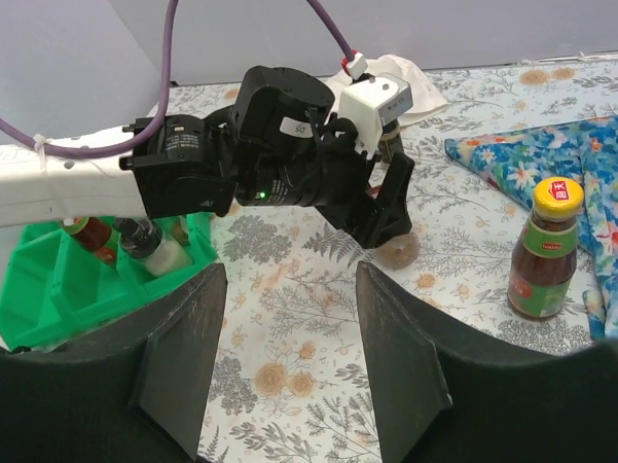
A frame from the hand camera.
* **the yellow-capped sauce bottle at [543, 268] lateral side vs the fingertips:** Right.
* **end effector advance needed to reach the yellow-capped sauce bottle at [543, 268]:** 0.115 m.
